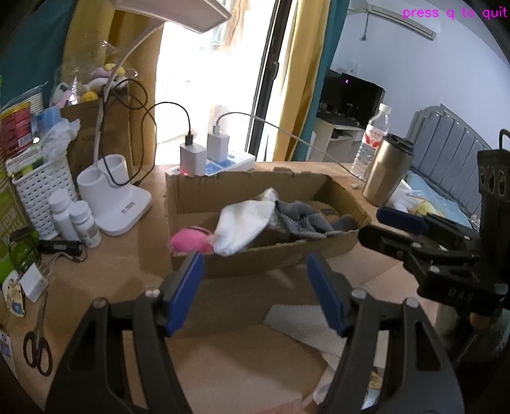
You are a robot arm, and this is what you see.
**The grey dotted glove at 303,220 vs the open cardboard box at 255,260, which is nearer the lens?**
Going with the open cardboard box.

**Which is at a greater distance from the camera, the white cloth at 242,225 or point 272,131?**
Point 272,131 is more distant.

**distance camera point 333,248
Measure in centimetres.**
24.1 centimeters or so.

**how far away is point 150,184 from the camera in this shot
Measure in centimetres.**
32.8 centimeters or so.

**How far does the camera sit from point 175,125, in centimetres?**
Somewhere near 174.0 centimeters.

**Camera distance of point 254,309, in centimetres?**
Maybe 19.5 centimeters.

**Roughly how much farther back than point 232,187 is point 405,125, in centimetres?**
About 118.5 centimeters.

